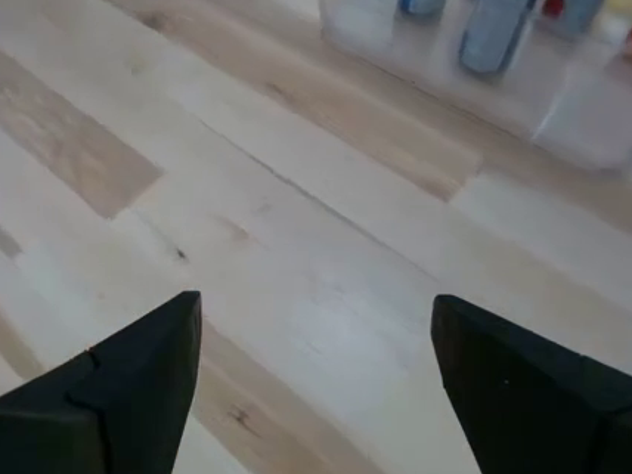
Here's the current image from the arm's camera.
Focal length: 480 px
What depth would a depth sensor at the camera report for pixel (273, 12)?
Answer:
37.1 centimetres.
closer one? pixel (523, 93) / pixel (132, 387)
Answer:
Pixel (132, 387).
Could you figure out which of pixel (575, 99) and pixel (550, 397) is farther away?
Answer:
Pixel (575, 99).
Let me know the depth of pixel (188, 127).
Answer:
31.1 centimetres.
